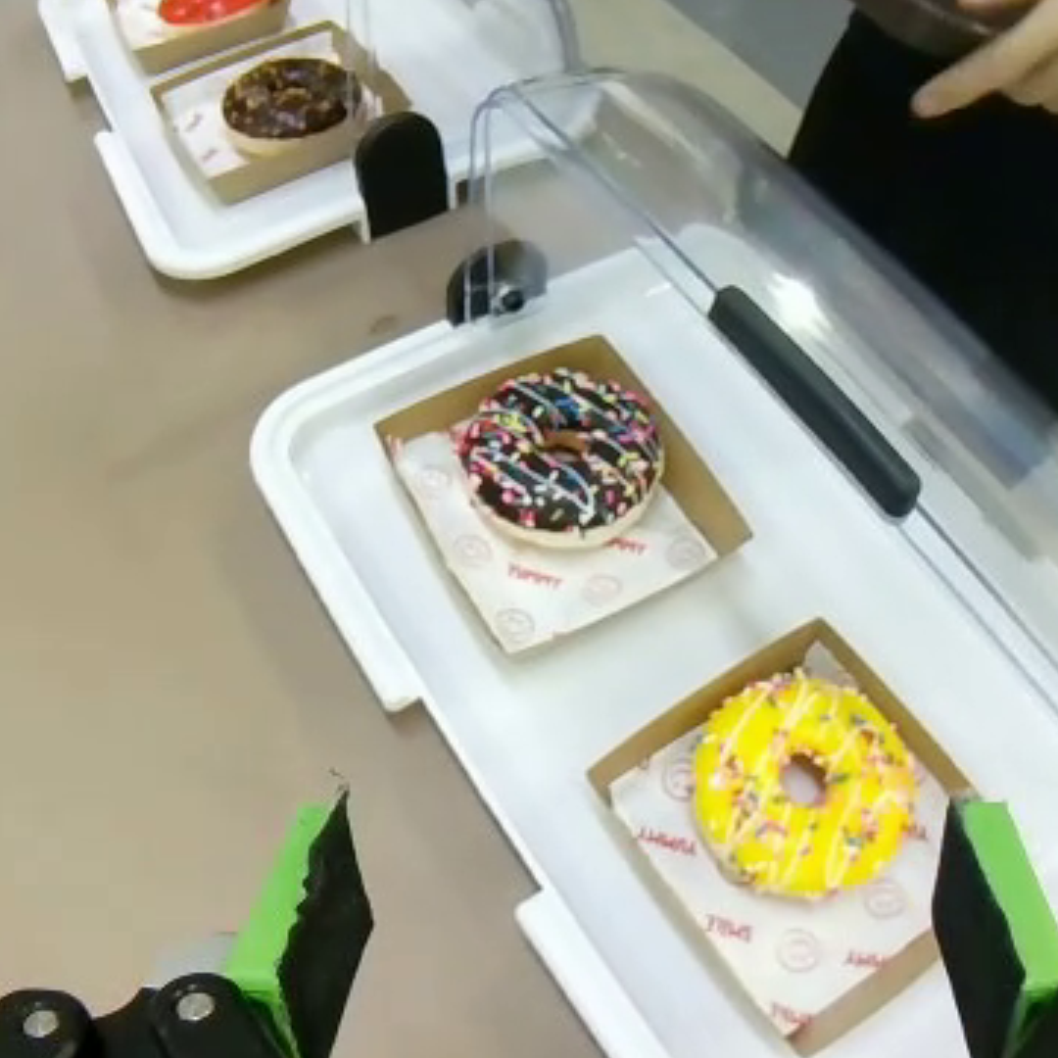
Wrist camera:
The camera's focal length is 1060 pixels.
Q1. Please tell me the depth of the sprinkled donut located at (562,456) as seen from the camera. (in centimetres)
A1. 49.2

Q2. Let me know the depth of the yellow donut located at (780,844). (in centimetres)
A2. 40.4

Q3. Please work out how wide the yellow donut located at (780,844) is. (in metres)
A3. 0.090

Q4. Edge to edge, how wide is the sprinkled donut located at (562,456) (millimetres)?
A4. 94

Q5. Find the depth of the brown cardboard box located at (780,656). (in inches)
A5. 18.0

